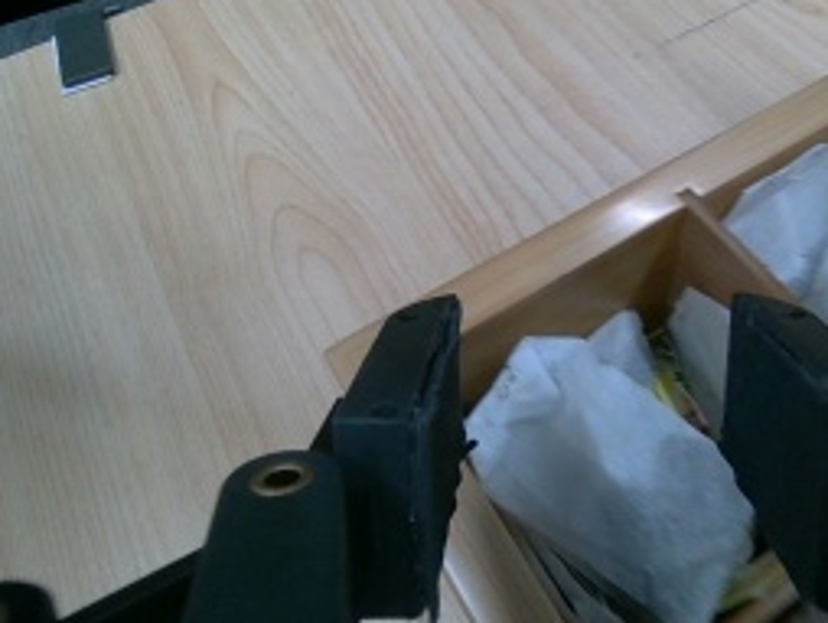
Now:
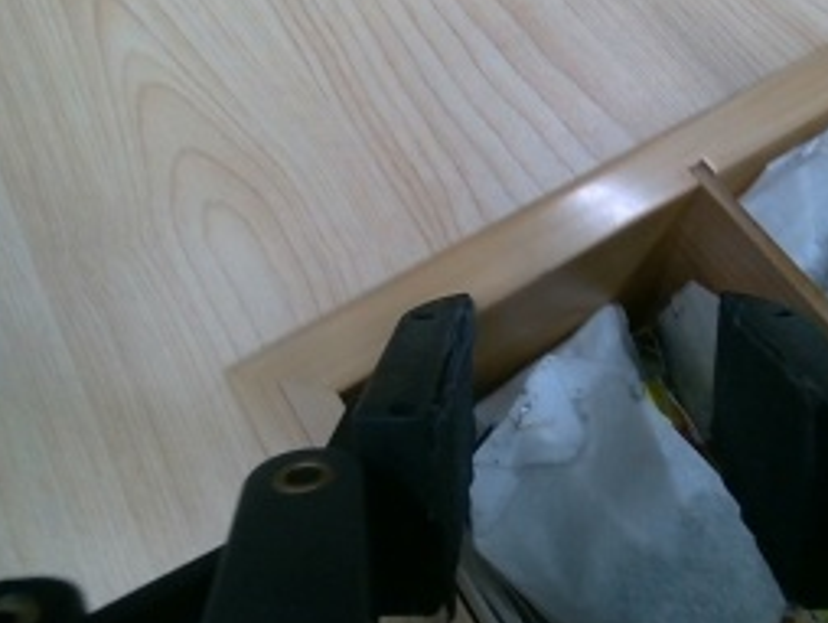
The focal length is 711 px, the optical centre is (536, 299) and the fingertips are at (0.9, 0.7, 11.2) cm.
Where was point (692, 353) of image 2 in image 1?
[695, 350]
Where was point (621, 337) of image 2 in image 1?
[635, 337]
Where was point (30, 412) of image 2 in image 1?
[164, 415]
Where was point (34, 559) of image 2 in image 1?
[166, 530]
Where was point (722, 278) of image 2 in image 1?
[714, 285]
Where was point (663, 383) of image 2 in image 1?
[675, 377]
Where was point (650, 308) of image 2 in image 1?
[662, 314]
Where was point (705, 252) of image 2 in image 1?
[699, 264]
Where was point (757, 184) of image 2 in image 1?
[738, 206]
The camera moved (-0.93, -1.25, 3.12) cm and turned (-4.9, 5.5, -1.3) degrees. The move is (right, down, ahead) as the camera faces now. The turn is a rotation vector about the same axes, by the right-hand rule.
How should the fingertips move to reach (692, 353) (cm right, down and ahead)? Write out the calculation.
Same point in image 1: (695, 350)
Lens distortion: small
With the camera's turn undone = (695, 350) rotated by (4.9, -5.5, 1.3) degrees = (624, 291)
Parallax in x = 624 − 692 = -68 px
Pixels from centre = 624 − 536 = 88 px
Depth = (focal length × move right − pixels from centre × move ahead) / parallax = (711 × (-0.93) − 88 × 3.12) / (-68) = (-661.23 − 274.56) / (-68) = -935.79 / (-68) = 13.8 cm
Right of the camera = (x − centre x) × depth / focal length = (692 − 536) × 13.8 / 711 = 3.0 cm
Down from the camera = (y − centre y) × depth / focal length = (353 − 299) × 13.8 / 711 = 1.0 cm
From the fingertips = (right, down, depth) − fingertips = (3.0, 1.0, 13.8) − (0.9, 0.7, 11.2) = (2.1, 0.3, 2.6) cm
Between the fingers? no
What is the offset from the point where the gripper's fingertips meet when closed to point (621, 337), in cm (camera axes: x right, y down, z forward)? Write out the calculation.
Same point in image 1: (635, 337)
Lens distortion: small
With the camera's turn undone = (635, 337) rotated by (4.9, -5.5, 1.3) degrees = (566, 277)
Parallax in y = 277 − 337 = -60 px
Pixels from centre = 277 − 299 = -22 px
Depth = (focal length × move down − pixels from centre × move ahead) / parallax = (711 × (-1.25) − (-22) × 3.12) / (-60) = (-888.75 − (-68.64)) / (-60) = -820.11 / (-60) = 13.7 cm
Right of the camera = (x − centre x) × depth / focal length = (621 − 536) × 13.7 / 711 = 1.6 cm
Down from the camera = (y − centre y) × depth / focal length = (337 − 299) × 13.7 / 711 = 0.7 cm
From the fingertips = (right, down, depth) − fingertips = (1.6, 0.7, 13.7) − (0.9, 0.7, 11.2) = (0.7, 0.0, 2.5) cm
Between the fingers? no
